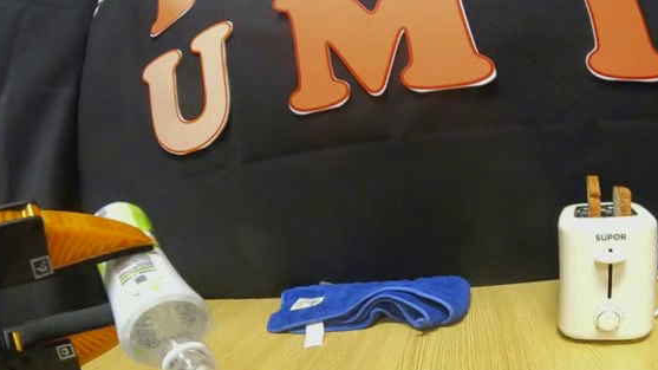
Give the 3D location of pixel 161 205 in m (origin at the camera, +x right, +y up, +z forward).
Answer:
(-0.435, -0.041, 0.912)

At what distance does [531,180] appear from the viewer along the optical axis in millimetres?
570

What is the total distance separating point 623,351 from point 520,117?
0.437 m

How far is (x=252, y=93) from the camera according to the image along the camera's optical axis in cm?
77.7

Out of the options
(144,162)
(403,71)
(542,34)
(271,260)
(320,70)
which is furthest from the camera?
(144,162)

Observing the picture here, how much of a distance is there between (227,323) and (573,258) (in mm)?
629

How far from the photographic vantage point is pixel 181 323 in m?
0.226

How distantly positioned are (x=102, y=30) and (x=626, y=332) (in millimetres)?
1656

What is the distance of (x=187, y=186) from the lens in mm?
870

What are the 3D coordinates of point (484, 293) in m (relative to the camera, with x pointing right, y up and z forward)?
(0.281, -0.215, 0.608)

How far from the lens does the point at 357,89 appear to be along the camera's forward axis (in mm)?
688

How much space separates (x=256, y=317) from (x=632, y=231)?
663mm

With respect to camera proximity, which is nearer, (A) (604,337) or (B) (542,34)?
(A) (604,337)

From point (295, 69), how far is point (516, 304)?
0.643 meters

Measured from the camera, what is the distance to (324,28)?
2.315ft

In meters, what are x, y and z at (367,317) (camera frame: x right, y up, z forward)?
(0.061, -0.241, 0.569)

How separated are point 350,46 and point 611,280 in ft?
2.025

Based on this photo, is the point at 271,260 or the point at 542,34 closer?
the point at 542,34

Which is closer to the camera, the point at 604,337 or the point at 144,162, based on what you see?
the point at 604,337

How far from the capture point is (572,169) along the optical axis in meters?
0.534

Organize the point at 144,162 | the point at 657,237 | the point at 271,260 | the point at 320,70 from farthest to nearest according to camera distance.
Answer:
1. the point at 144,162
2. the point at 271,260
3. the point at 320,70
4. the point at 657,237

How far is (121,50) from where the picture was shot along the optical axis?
1012mm

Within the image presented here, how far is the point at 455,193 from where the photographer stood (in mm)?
631
